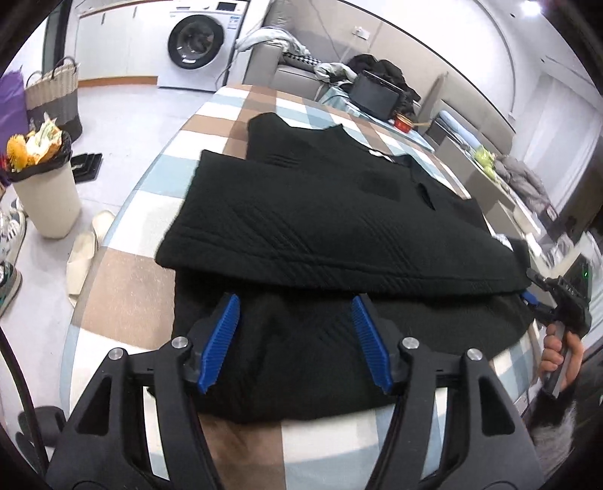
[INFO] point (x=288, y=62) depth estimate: 1.575 m
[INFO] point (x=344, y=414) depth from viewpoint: 0.121 m
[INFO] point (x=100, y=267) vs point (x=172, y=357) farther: point (x=100, y=267)
